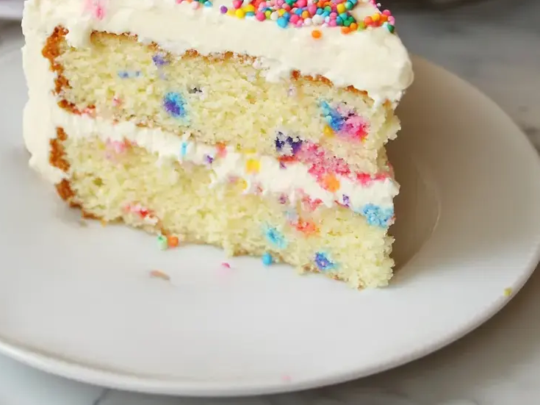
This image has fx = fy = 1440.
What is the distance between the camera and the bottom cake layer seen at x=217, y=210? 41.3 cm
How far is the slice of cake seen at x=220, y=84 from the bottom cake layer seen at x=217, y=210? 4.0 cm
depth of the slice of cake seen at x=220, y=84 39.6 cm
